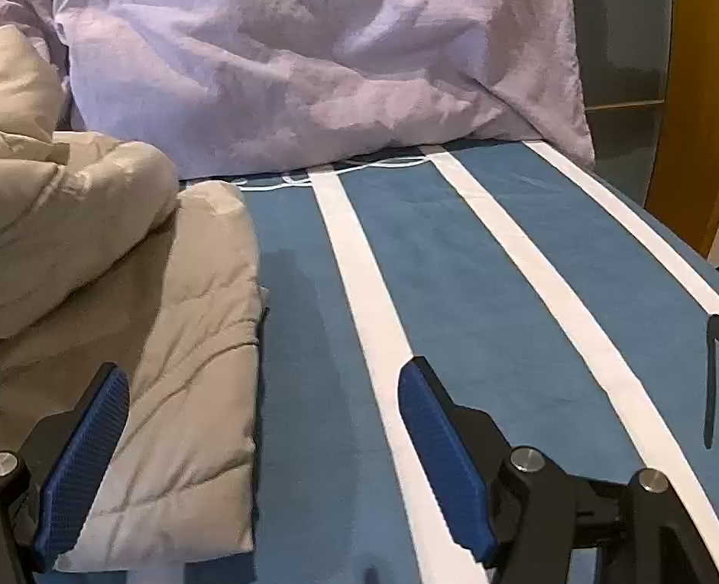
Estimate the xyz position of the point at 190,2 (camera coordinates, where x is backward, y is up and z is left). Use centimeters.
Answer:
(-37.2, 28.1, 15.4)

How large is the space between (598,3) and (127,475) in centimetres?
134.9

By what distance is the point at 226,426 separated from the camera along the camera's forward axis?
0.594 ft

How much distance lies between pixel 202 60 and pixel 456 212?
0.907ft

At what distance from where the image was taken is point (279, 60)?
41.8cm

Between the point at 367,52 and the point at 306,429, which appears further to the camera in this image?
the point at 367,52

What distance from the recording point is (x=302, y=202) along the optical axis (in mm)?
431

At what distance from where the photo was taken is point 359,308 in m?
0.314

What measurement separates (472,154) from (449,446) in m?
0.458

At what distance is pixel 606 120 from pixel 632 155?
0.199 m

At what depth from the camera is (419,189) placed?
437 mm

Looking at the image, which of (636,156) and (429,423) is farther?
(636,156)

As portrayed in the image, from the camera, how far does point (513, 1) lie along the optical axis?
0.449 meters

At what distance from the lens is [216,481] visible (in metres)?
0.168

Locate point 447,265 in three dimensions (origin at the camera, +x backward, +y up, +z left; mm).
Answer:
(-344, 18, -65)

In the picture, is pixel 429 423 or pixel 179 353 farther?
pixel 179 353

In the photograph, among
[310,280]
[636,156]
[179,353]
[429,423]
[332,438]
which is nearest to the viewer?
[429,423]

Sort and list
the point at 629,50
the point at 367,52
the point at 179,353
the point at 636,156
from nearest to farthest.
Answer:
the point at 179,353, the point at 367,52, the point at 629,50, the point at 636,156

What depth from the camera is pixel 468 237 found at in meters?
0.371

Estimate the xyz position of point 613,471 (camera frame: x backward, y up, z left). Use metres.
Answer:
(-0.205, -0.093, -0.135)

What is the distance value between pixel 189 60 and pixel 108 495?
39.1cm

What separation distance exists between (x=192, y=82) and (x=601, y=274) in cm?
40.1

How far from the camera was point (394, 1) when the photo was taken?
1.368 feet
